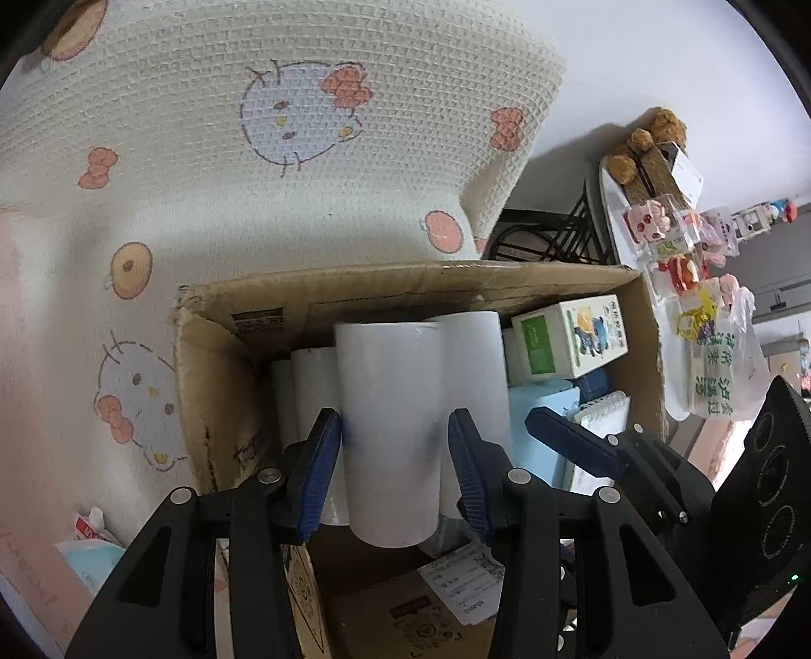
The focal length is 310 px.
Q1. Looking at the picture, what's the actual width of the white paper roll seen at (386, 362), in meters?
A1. About 0.035 m.

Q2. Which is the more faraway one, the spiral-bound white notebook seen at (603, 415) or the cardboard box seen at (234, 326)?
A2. The spiral-bound white notebook.

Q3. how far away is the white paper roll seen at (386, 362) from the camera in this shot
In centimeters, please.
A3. About 10.2 cm.

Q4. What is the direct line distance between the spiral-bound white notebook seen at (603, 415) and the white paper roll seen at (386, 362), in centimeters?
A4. About 17.7 cm.

